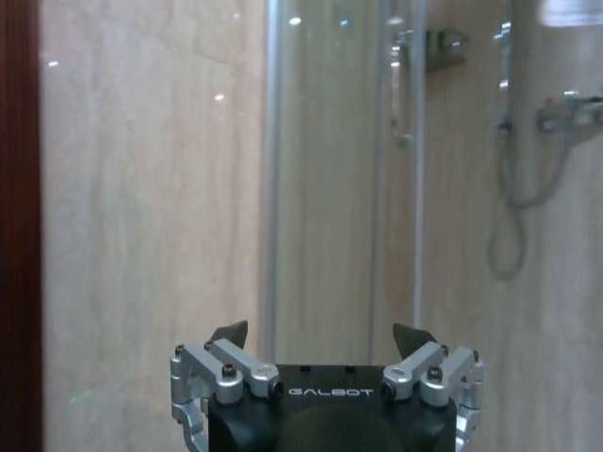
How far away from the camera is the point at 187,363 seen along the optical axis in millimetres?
159

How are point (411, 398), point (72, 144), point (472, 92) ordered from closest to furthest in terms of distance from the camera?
point (411, 398)
point (72, 144)
point (472, 92)

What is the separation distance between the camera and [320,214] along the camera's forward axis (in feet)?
3.527

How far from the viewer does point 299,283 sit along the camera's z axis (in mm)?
1011

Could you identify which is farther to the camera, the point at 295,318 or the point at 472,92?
the point at 472,92

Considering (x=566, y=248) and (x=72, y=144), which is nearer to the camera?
(x=72, y=144)

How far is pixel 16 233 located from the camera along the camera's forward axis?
566mm

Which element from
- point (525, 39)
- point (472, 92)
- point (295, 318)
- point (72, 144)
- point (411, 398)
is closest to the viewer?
point (411, 398)

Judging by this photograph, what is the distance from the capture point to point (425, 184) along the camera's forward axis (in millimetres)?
1400

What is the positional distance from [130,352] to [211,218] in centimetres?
30.5

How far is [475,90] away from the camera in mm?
1289

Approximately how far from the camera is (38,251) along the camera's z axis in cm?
58.6

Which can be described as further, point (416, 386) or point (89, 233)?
point (89, 233)

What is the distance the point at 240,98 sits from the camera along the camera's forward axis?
0.872m

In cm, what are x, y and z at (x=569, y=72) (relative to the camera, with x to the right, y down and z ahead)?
(92.6, -40.3, 107.3)

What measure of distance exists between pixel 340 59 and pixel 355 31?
148 millimetres

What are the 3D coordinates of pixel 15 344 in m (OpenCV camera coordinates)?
(-0.543, 0.166, 0.572)

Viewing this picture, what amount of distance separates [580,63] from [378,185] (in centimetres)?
74.1

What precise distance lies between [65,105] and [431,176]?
134.0 centimetres

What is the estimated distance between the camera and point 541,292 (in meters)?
1.112

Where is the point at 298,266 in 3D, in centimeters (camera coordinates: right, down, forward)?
(-2.4, 9.8, 100.3)

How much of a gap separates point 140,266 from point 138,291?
45 millimetres

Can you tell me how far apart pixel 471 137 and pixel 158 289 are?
1264mm
